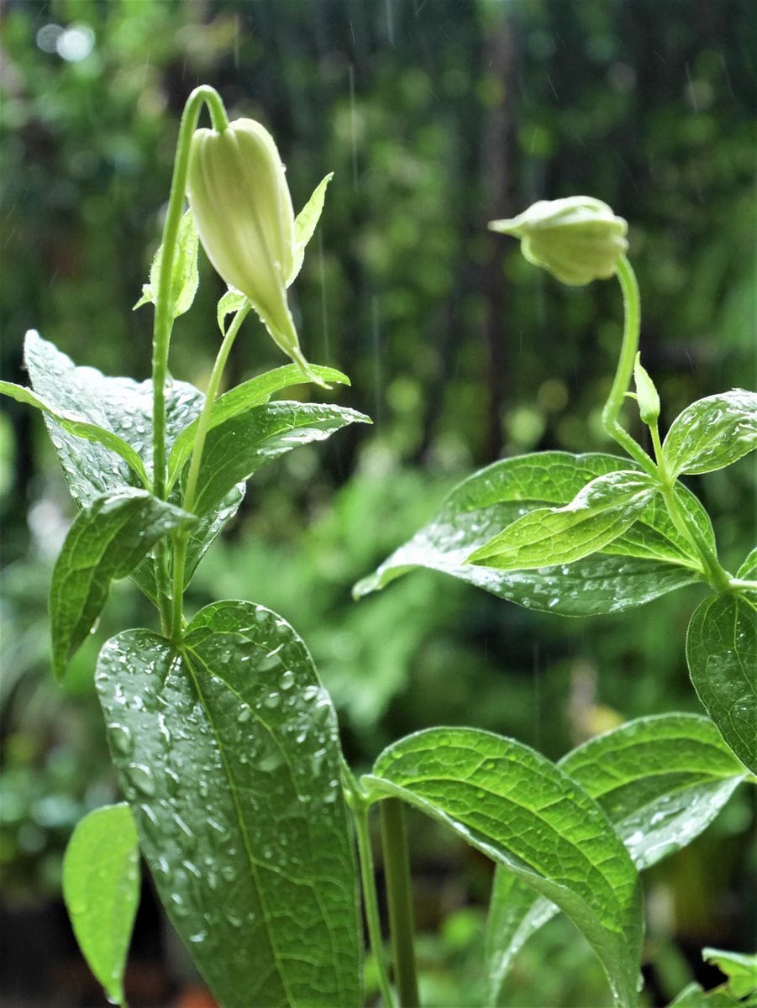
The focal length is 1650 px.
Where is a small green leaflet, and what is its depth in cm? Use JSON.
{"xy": [101, 560], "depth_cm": 24.6}
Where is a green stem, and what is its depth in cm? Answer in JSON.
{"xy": [195, 468], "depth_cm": 26.5}
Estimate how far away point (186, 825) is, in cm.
23.6
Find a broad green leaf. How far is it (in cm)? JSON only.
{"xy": [559, 585], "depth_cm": 29.0}
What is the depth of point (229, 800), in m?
0.242
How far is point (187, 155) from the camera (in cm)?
25.0
